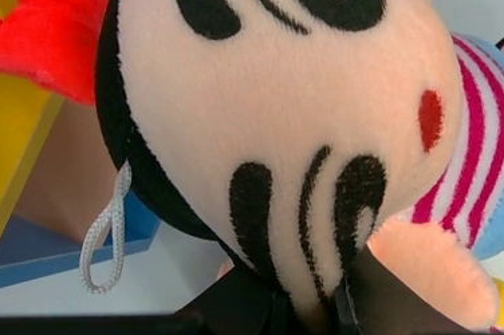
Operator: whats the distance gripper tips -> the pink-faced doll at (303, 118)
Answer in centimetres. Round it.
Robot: 6 cm
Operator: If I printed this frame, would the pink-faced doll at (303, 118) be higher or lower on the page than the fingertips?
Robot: higher
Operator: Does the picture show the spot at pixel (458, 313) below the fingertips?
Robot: yes
